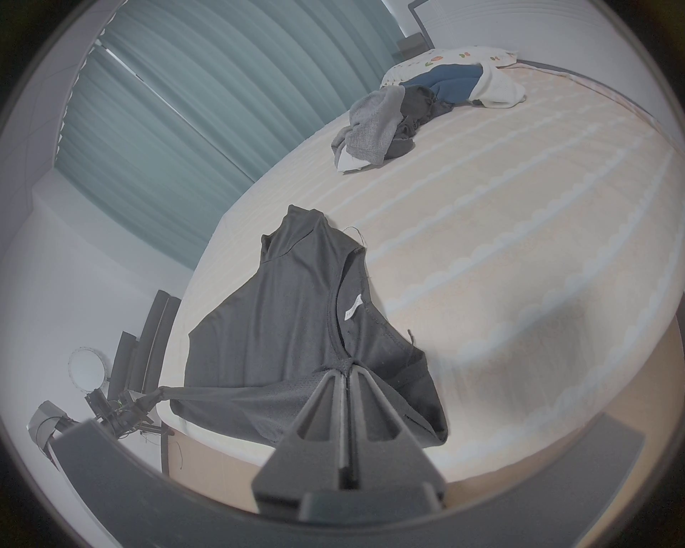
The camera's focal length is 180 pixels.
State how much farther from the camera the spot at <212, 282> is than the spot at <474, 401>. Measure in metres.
0.522 m
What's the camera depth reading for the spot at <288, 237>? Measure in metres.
0.383 m
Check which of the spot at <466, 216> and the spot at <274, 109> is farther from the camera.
the spot at <274, 109>
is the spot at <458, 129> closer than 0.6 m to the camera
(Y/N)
Y
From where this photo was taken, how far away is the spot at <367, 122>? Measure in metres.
0.290 m
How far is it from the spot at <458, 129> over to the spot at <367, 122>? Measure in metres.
0.186 m
